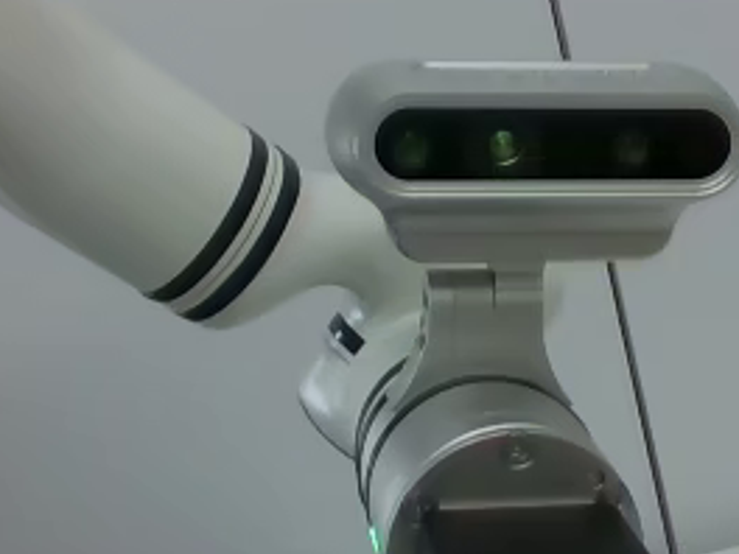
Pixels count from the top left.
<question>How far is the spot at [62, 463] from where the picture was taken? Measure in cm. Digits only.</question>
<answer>84.1</answer>
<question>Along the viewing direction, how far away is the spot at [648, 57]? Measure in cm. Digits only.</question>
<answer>82.1</answer>
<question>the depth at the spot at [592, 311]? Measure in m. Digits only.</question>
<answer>0.835</answer>
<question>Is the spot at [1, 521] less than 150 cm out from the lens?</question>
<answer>Yep.</answer>
